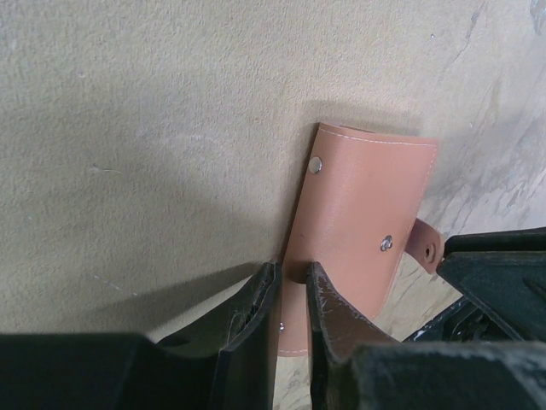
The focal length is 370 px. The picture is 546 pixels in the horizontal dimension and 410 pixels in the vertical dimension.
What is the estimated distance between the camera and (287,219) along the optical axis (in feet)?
0.504

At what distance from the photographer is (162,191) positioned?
117 mm

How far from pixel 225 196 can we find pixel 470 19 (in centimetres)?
15.4

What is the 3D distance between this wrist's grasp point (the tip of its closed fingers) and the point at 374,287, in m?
0.057

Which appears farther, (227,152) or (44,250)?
(227,152)

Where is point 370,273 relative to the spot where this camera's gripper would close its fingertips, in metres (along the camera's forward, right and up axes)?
(0.027, 0.039, -0.007)

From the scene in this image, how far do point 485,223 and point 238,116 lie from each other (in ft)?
0.889

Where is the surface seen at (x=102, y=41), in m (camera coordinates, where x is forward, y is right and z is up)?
(0.093, -0.041, 0.039)

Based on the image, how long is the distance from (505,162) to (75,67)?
11.70 inches

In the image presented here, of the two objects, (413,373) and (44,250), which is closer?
(413,373)

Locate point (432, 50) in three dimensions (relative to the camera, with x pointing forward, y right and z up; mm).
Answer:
(168, 76, 74)

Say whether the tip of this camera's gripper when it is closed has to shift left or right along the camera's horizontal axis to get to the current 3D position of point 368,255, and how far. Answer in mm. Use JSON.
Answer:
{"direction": "right", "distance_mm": 36}

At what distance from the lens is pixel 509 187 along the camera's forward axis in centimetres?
30.2

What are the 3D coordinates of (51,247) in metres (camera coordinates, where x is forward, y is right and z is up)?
(0.105, -0.059, -0.011)

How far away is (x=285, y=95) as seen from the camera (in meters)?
0.129

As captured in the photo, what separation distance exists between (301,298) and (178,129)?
8.5 centimetres

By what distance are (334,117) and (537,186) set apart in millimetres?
328

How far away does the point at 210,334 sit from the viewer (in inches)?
3.00

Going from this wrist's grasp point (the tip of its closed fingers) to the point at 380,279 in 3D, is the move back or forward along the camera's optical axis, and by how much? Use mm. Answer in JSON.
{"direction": "forward", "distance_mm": 34}

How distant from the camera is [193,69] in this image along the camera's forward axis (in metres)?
0.108

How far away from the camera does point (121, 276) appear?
4.73 inches

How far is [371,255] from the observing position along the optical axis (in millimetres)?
169

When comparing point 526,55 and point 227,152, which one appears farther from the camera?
point 526,55

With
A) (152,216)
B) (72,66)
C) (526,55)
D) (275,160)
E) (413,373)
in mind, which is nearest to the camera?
(413,373)

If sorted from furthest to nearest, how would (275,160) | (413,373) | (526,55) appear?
(526,55) → (275,160) → (413,373)

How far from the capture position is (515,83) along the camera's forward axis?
0.763 ft

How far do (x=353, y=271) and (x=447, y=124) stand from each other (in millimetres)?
105
